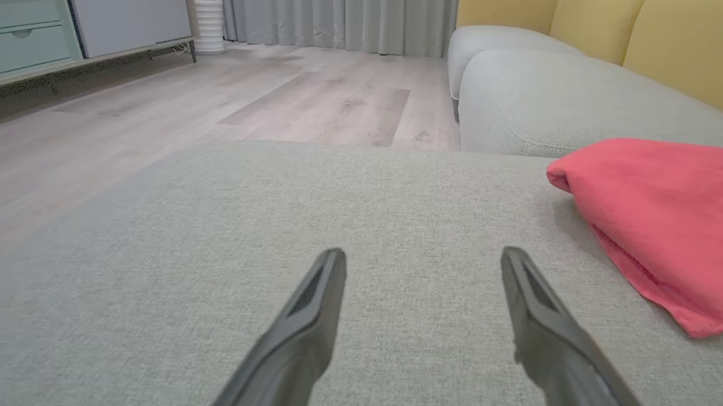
Pixel [488, 75] appears at a camera distance of 43 in.
The real-world distance between pixel [488, 75] and pixel [668, 259] is approximately 39 in.
Between pixel [301, 183] and pixel [106, 135], the one lying at greater depth is pixel [106, 135].
